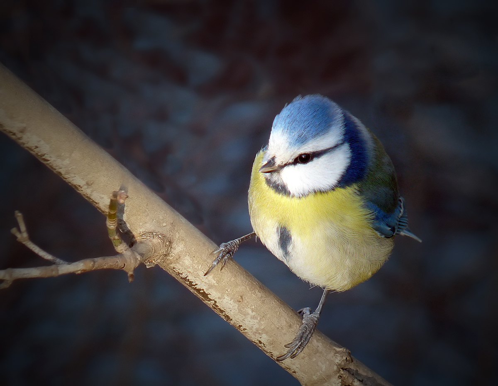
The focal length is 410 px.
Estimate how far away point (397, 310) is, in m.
0.186
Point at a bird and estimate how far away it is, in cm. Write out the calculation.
Pixel: (322, 201)
Edges: (304, 346), (322, 96)
Size in the image = √((322 − 304)² + (346 − 96)²) = 251 px
Real size ≈ 8.3 cm
Depth = focal length × real size ÷ size in the image = 410 × 8.3 ÷ 251 = 13.6 cm
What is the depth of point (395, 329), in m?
0.185
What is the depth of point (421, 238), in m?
0.188
